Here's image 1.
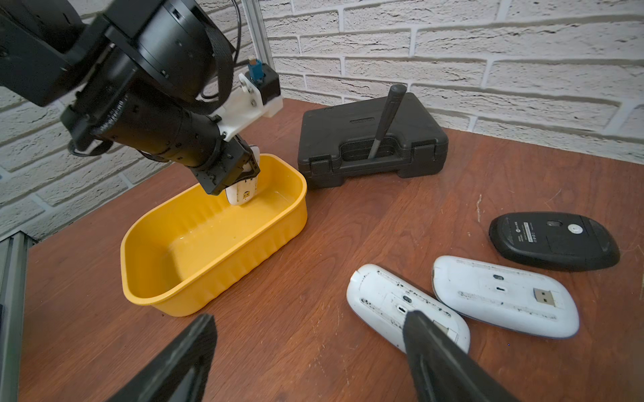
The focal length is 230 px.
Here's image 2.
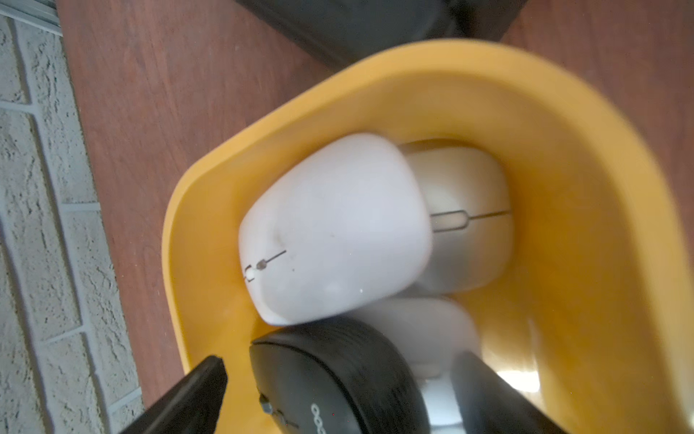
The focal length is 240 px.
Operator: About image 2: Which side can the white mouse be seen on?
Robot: right
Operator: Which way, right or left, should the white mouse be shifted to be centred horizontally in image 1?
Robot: left
